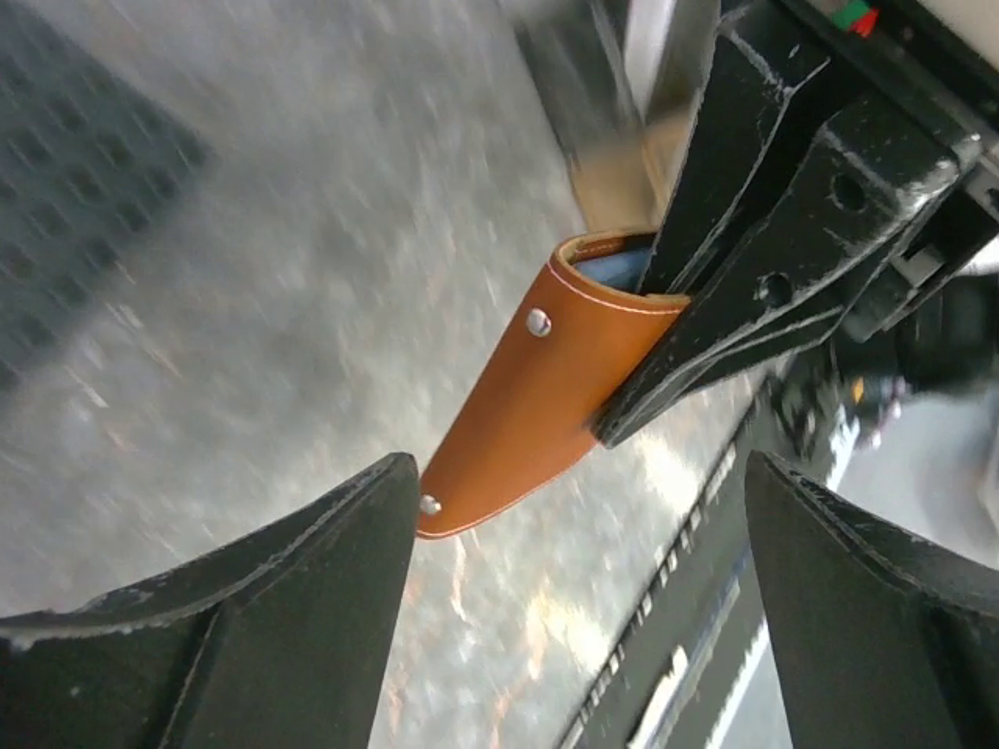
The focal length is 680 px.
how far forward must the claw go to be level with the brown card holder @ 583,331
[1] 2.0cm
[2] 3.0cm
2
